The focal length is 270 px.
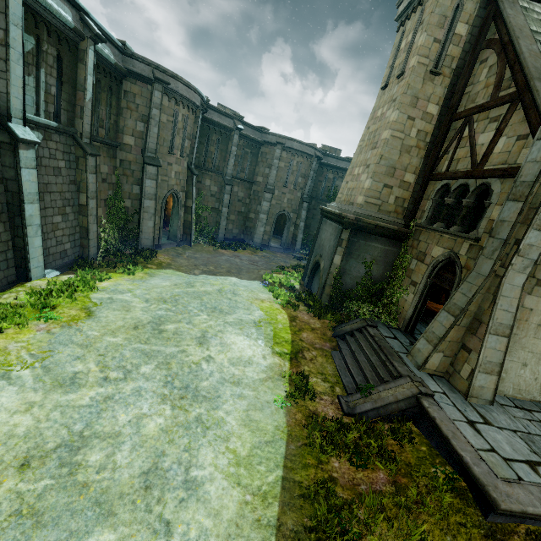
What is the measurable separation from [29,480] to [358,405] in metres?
7.37

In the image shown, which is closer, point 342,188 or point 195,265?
point 342,188

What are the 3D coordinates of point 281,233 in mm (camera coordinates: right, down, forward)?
(1487, -4792, 35250)

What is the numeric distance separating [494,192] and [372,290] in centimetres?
618

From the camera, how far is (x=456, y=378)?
26.9ft

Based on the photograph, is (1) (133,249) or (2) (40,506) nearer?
(2) (40,506)

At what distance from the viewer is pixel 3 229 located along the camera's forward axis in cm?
900

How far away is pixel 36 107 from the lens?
9766 mm

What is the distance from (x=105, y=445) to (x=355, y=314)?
33.1ft

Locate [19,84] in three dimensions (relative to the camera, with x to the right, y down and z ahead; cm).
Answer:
(-779, -574, 838)

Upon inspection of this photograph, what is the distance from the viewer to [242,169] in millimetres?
24703

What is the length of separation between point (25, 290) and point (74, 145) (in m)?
6.66

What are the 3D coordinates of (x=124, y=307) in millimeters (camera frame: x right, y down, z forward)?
(-5092, 1284, 9445)

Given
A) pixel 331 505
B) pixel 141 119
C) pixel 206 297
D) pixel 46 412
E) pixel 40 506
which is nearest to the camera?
pixel 40 506

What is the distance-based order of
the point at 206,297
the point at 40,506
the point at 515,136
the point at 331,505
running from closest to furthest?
the point at 40,506, the point at 331,505, the point at 515,136, the point at 206,297

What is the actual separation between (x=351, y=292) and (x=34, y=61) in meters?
15.1

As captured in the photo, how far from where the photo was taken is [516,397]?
8.47 m

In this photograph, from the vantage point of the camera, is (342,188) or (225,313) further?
(342,188)

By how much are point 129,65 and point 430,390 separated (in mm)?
19392

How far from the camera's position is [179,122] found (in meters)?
17.1

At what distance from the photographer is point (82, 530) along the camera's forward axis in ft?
13.3

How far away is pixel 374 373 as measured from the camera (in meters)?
8.95

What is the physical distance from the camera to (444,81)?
448 inches
